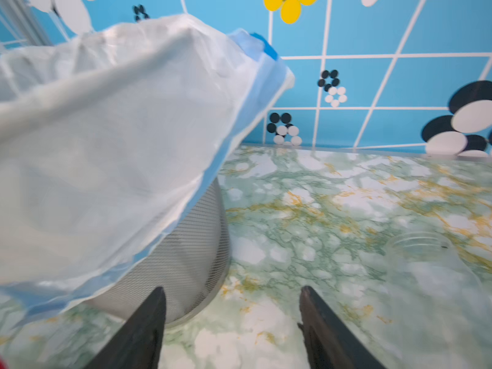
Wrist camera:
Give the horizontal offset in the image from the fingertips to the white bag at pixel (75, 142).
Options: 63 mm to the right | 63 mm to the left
63 mm to the left
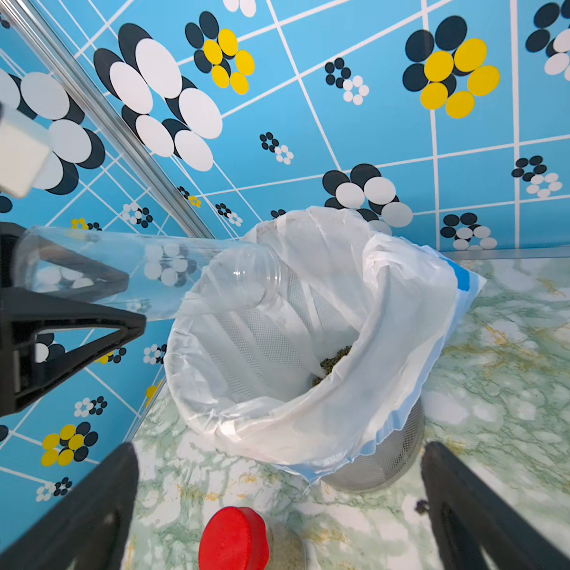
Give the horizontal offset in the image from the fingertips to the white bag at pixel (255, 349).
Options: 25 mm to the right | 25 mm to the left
25 mm to the left
